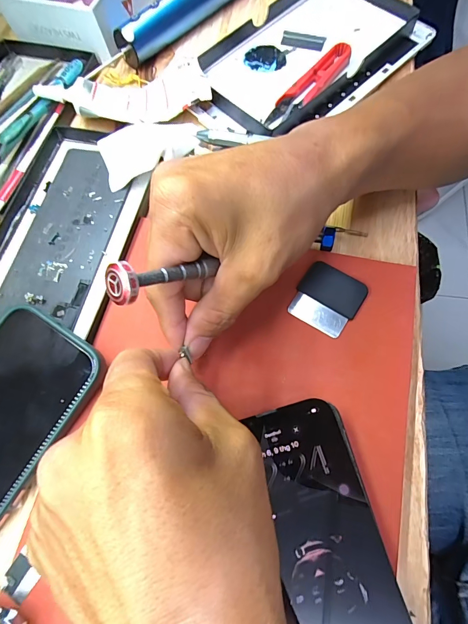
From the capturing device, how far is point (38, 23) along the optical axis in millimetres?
290

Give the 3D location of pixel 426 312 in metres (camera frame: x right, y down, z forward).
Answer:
(0.551, 0.001, 0.968)

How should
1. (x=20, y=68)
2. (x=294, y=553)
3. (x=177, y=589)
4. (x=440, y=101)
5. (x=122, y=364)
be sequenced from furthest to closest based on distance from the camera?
1. (x=20, y=68)
2. (x=440, y=101)
3. (x=294, y=553)
4. (x=122, y=364)
5. (x=177, y=589)

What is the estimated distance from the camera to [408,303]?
21.8cm

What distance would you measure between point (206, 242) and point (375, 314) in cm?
12.5

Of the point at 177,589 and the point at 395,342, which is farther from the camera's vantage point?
the point at 395,342

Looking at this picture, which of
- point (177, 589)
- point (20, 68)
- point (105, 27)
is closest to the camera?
point (177, 589)

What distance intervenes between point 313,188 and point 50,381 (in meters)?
0.178

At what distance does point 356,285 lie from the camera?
21.9 centimetres

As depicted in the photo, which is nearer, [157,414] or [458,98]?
[157,414]

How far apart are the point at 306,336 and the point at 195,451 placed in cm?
12.4

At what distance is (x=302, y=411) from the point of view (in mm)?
185

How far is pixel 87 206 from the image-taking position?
259mm

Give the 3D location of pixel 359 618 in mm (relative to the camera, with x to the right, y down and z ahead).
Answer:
(57, 140, 155)

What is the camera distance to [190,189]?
0.454 feet

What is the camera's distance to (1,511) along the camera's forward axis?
7.25 inches

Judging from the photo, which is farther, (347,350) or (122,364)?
(347,350)

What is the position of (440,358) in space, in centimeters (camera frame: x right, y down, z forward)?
(56.9, 12.8, 93.5)

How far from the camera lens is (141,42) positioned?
0.935 feet

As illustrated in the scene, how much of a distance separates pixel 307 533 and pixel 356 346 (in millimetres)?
106

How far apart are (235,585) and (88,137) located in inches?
12.18

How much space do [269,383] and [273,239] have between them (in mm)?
92

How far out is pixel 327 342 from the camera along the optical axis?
21.1 cm
